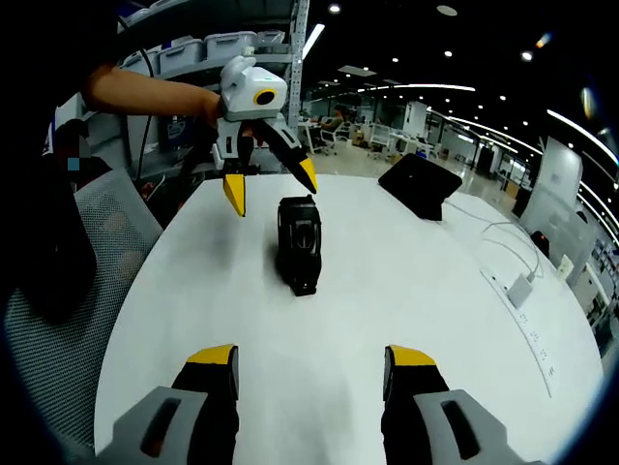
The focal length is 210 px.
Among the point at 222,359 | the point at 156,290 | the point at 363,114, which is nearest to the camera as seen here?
the point at 222,359

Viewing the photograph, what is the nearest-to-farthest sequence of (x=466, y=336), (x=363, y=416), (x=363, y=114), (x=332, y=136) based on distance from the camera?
(x=363, y=416), (x=466, y=336), (x=332, y=136), (x=363, y=114)

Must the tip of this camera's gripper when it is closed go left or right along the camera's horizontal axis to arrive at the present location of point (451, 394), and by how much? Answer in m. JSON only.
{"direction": "right", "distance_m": 0.047}

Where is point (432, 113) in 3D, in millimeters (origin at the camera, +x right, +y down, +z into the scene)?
(3308, -3623, 4003)

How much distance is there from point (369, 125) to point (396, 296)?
526.8cm

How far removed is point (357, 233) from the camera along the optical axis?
0.345m

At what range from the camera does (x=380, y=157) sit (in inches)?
165.12

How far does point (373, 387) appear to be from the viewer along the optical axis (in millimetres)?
146

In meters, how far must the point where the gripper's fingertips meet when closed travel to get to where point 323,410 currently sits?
0.073

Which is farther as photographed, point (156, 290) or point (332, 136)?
point (332, 136)

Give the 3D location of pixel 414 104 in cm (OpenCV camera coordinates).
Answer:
(278.9, -386.4, 405.7)

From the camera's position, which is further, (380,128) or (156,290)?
(380,128)

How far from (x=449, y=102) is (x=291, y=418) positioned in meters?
6.470

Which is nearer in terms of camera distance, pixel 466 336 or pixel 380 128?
pixel 466 336

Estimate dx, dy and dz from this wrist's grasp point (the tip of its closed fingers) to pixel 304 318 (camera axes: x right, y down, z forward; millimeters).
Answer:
(-12, 14, 81)

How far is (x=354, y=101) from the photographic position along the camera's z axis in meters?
4.695

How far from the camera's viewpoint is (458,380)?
0.461ft

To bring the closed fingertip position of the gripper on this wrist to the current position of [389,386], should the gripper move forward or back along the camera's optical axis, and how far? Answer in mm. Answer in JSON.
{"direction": "back", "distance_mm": 52}

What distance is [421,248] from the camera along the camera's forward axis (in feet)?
1.077

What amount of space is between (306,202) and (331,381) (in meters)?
0.188

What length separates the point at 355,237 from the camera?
1.096ft

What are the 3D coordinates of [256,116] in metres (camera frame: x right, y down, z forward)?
(-0.072, -0.170, 0.223)

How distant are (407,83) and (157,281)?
6212 millimetres

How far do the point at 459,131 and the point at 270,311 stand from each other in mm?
6321

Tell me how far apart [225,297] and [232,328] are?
0.143 feet

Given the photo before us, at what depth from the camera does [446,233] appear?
1.255 feet

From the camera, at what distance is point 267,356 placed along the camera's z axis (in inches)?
6.55
